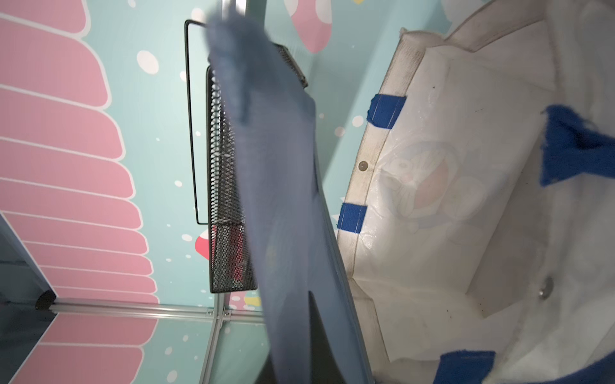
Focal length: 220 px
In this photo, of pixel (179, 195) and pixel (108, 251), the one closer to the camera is pixel (179, 195).
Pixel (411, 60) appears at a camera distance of 23.3 cm.
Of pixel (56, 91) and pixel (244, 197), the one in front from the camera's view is pixel (244, 197).
